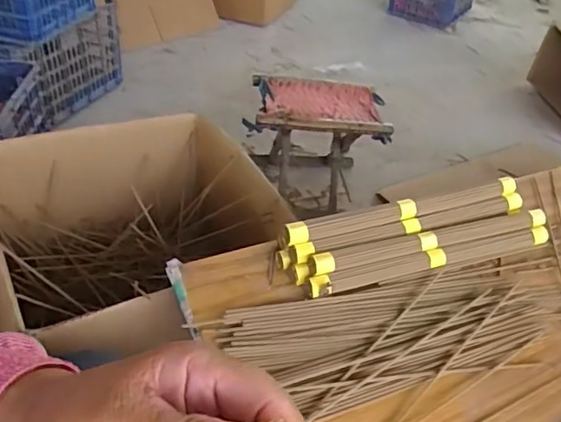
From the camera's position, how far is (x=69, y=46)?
1.630 m

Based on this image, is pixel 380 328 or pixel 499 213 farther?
pixel 499 213

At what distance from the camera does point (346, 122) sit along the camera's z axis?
4.085ft

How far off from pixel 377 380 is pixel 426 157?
4.035 feet

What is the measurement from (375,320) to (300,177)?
94.1 cm

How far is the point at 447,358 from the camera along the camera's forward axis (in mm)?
532

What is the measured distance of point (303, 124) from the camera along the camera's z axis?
122.3 cm

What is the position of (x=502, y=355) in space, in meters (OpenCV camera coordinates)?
(0.219, 0.142, 0.538)

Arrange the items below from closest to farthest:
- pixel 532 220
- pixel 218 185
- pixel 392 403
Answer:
pixel 392 403 → pixel 532 220 → pixel 218 185

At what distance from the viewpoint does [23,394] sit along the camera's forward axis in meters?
0.239

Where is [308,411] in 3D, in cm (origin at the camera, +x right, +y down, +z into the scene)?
(2.6, 17.4, 48.7)

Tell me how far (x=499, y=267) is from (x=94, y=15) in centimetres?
146.5

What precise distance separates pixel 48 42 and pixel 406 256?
1256 millimetres

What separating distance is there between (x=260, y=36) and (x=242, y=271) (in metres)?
1.727

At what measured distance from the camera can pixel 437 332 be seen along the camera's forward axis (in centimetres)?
55.3

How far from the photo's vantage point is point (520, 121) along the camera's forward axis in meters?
1.896

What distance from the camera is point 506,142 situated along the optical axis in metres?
1.754

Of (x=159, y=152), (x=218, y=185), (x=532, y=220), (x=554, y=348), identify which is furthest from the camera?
(x=159, y=152)

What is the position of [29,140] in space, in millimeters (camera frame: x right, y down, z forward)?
(-379, -108, 886)

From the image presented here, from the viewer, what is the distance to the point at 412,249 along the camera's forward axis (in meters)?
0.624

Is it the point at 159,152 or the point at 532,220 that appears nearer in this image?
the point at 532,220

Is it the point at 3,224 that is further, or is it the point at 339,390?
the point at 3,224

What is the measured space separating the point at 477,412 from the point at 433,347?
0.072 meters
